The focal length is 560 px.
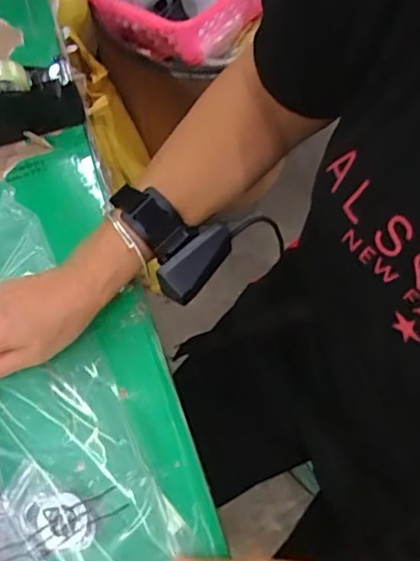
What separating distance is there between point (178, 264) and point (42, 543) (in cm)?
22.4

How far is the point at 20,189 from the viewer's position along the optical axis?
0.511 metres

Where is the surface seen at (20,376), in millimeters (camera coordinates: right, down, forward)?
(-153, 77, 447)

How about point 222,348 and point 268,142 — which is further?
point 222,348

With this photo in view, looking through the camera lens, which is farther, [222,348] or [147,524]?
[222,348]

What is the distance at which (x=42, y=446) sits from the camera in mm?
432

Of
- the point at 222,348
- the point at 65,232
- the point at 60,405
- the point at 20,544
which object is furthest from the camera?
the point at 222,348

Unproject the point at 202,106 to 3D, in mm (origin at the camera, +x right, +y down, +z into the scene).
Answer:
(-6, -136, 435)

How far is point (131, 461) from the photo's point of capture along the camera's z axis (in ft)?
1.415

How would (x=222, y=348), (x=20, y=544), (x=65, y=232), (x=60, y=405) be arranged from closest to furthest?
1. (x=20, y=544)
2. (x=60, y=405)
3. (x=65, y=232)
4. (x=222, y=348)

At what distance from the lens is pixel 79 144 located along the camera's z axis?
1.762 feet

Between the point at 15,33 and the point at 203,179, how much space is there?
0.302 m

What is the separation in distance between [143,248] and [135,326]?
0.071m

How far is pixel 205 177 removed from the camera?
17.41 inches

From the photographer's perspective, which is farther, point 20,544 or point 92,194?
point 92,194

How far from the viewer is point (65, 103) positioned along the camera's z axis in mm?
519

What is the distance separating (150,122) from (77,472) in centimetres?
64.4

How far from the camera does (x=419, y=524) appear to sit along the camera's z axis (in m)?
0.443

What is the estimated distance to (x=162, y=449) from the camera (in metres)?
0.437

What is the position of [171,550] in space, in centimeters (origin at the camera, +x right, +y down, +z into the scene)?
(-2.9, 19.4, 41.1)

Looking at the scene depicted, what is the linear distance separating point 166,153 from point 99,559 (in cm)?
30.5

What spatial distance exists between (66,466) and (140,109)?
2.103 feet

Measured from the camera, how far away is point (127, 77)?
2.855 feet
